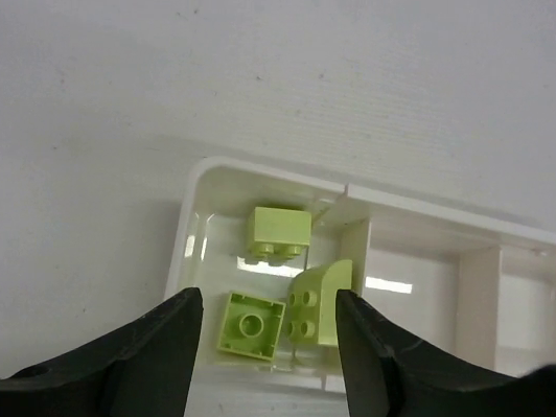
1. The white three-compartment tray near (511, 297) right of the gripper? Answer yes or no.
yes
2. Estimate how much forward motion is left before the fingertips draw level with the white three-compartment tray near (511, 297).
approximately 74 millimeters
